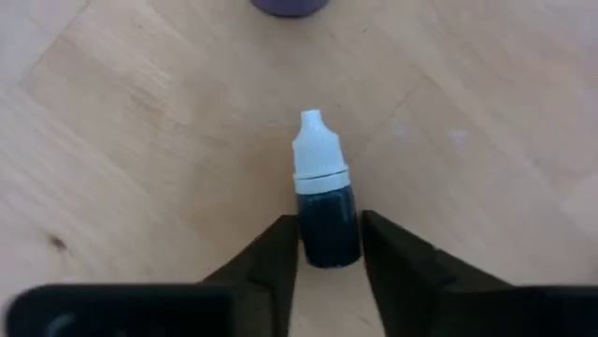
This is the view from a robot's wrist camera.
> Give me the range from the camera to the spot at (556, 134). Report lengths in metres.
0.10 meters
> Distance from camera to the spot at (19, 177): does it exceed 0.2 meters? Yes or no?
No
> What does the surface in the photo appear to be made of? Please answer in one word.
Wood
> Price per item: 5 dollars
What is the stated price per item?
The stated price per item is 5 dollars.
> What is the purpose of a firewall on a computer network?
A firewall monitors network traffic and blocks connections that its security rules do not permit.
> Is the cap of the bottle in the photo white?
Yes, it is white.
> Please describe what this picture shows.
The picture shows a small dark bottle with a white pointed cap on a light wooden surface, with black gripper fingers near its lower end and part of a purple object at the top edge.
> I'd like the distance from the camera to the tiny food coloring bottle near (325, 191). Report lengths in metres.
0.09 meters
> Compute the depth of the spot at (160, 270) in camera coordinates. Report lengths in metres.
0.10 meters
